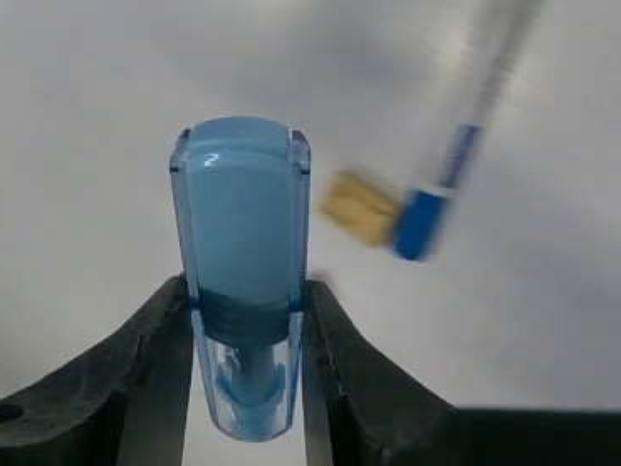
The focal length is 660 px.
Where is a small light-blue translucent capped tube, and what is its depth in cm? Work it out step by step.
Pixel: (245, 232)
Edges: (187, 279), (304, 279)
Apparent size = 304 - 187 = 117 px
Real size ≈ 2.4 cm
Depth = focal length · real size / apparent size = 660 · 2.4 / 117 = 13.5 cm
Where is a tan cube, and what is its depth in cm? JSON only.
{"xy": [361, 205], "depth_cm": 29.4}
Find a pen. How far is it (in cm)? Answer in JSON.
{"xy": [480, 81], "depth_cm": 27.6}
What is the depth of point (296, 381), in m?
0.16
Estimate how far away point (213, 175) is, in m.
0.12
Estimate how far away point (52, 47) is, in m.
0.37
